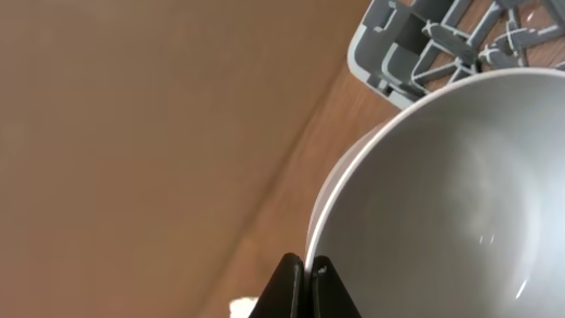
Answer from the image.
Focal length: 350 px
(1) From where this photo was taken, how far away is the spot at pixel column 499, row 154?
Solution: It's 0.128 m away.
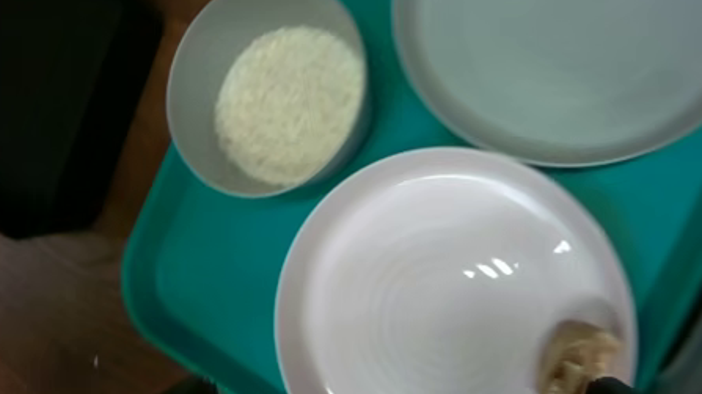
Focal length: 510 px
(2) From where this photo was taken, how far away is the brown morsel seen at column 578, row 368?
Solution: It's 0.230 m away.
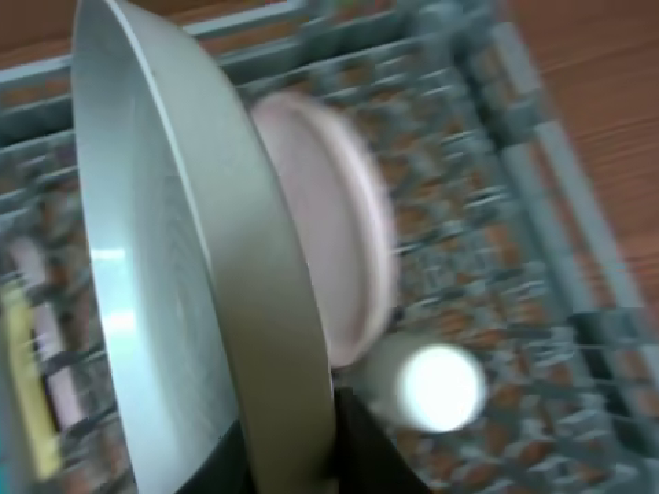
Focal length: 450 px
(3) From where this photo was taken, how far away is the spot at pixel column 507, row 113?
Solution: It's 0.408 m away.
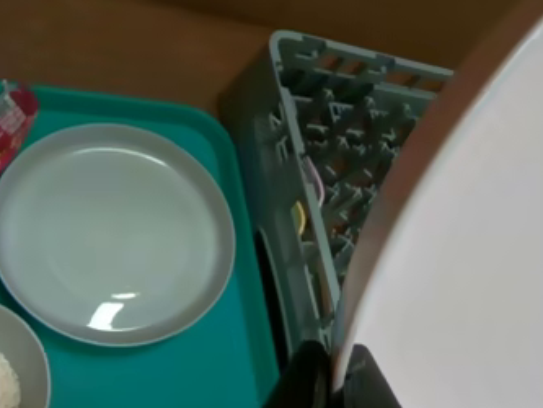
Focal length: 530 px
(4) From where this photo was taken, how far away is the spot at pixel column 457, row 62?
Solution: It's 0.767 m away.
